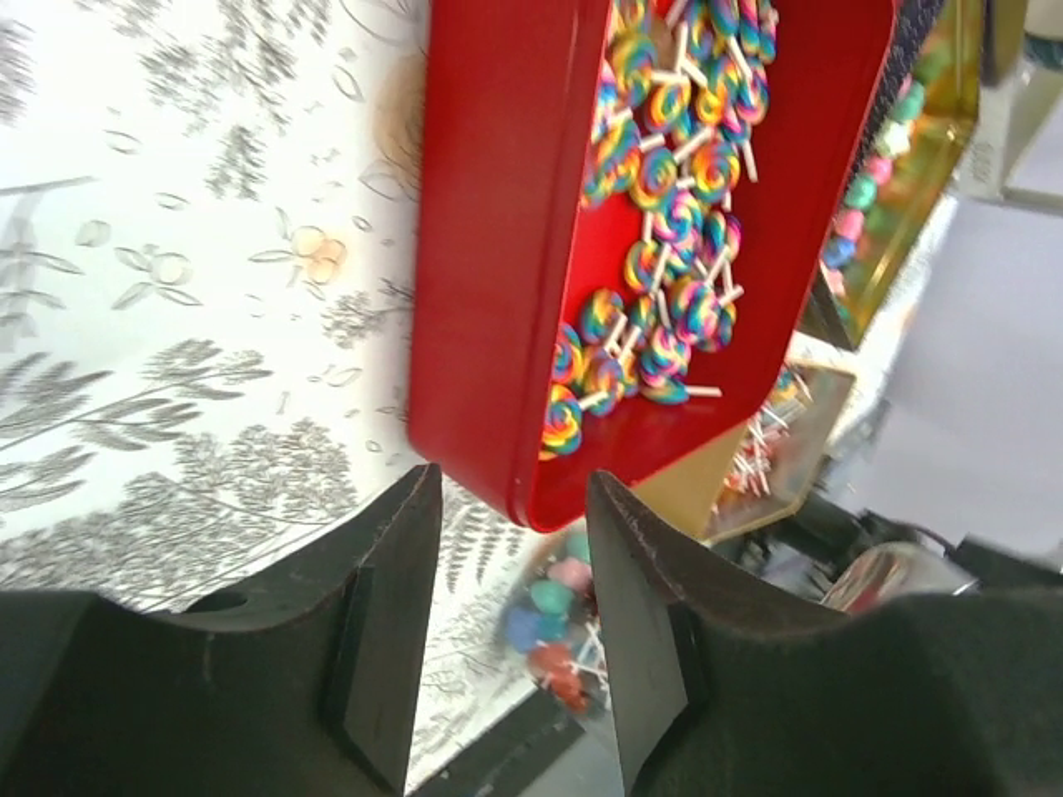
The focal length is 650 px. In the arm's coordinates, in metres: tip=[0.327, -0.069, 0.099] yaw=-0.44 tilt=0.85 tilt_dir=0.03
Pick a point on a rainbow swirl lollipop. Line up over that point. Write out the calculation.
Rainbow swirl lollipop: at (562, 435)
Where the gripper would land: (326, 367)
Offset right in the image ~ 0.079 m
Offset up in the image ~ -0.047 m
Image right, in the arm's axes = (cos(yaw), sin(yaw)) = (cos(-0.44), sin(-0.44)) = (0.905, -0.426)
Image up, in the arm's axes = (-sin(yaw), cos(yaw)) = (0.426, 0.905)
Move = offset right * image right + offset up * image up = 0.079 * (0.905, -0.426) + (-0.047) * (0.426, 0.905) = (0.051, -0.076) m
Target = tip + move = (0.327, -0.069) + (0.051, -0.076) = (0.378, -0.145) m
Length of the move = sqrt(0.051**2 + (-0.076)**2) = 0.092 m
Already lined up (within 0.02 m)? 0.092 >= 0.02, so no
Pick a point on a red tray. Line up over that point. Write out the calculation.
Red tray: at (510, 256)
Where the gripper would land: (326, 367)
Offset right in the image ~ 0.036 m
Offset up in the image ~ 0.037 m
Image right, in the arm's axes = (cos(yaw), sin(yaw)) = (cos(-0.44), sin(-0.44)) = (0.905, -0.426)
Image up, in the arm's axes = (-sin(yaw), cos(yaw)) = (0.426, 0.905)
Move = offset right * image right + offset up * image up = 0.036 * (0.905, -0.426) + 0.037 * (0.426, 0.905) = (0.048, 0.018) m
Target = tip + move = (0.327, -0.069) + (0.048, 0.018) = (0.375, -0.051) m
Length of the move = sqrt(0.048**2 + 0.018**2) = 0.051 m
Already lined up (within 0.02 m)? 0.051 >= 0.02, so no
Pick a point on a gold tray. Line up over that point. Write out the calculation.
Gold tray: at (942, 132)
Where the gripper would land: (326, 367)
Offset right in the image ~ 0.443 m
Offset up in the image ~ 0.034 m
Image right, in the arm's axes = (cos(yaw), sin(yaw)) = (cos(-0.44), sin(-0.44)) = (0.905, -0.426)
Image up, in the arm's axes = (-sin(yaw), cos(yaw)) = (0.426, 0.905)
Move = offset right * image right + offset up * image up = 0.443 * (0.905, -0.426) + 0.034 * (0.426, 0.905) = (0.415, -0.158) m
Target = tip + move = (0.327, -0.069) + (0.415, -0.158) = (0.742, -0.227) m
Length of the move = sqrt(0.415**2 + (-0.158)**2) = 0.444 m
Already lined up (within 0.02 m)? 0.444 >= 0.02, so no
